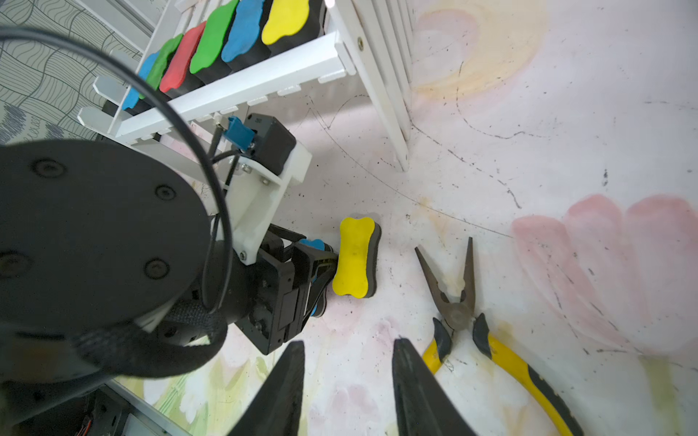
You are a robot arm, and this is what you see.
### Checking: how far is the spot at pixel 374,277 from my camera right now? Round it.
about 9 in

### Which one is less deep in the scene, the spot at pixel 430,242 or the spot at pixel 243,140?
the spot at pixel 243,140

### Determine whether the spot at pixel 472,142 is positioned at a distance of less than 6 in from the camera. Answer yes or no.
no

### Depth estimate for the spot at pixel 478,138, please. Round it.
about 9 in

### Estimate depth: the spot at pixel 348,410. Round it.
about 8 in

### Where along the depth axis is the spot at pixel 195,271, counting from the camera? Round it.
about 3 in

